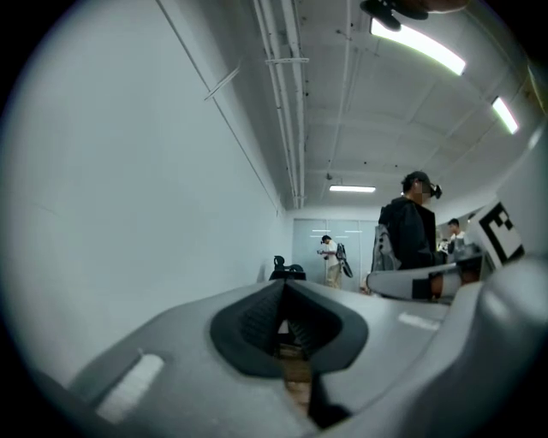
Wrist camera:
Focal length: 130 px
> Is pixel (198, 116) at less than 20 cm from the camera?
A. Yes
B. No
B
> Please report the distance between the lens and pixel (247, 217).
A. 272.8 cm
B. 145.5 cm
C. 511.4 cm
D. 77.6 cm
B
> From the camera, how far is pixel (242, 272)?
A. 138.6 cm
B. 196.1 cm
A
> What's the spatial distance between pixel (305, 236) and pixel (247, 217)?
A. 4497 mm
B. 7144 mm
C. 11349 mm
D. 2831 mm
D
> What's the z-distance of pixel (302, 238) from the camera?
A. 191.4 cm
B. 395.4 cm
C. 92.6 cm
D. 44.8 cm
B
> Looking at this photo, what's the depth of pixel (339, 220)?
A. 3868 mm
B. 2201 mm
A
